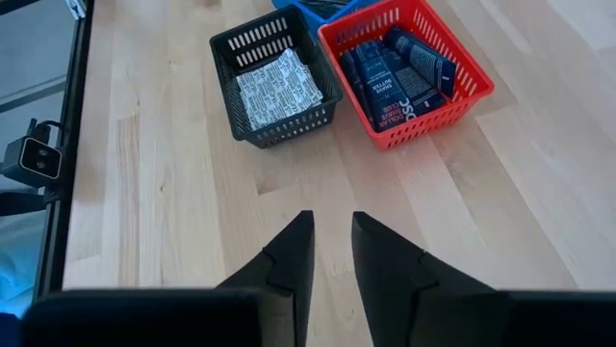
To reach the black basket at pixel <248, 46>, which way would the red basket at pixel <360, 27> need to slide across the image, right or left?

Left.

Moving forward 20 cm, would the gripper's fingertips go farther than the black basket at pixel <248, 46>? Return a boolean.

False

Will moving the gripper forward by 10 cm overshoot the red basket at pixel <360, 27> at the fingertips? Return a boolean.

False

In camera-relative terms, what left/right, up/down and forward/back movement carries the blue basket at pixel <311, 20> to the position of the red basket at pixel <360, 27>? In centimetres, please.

5.4 cm right / 1.2 cm down / 1.0 cm back.

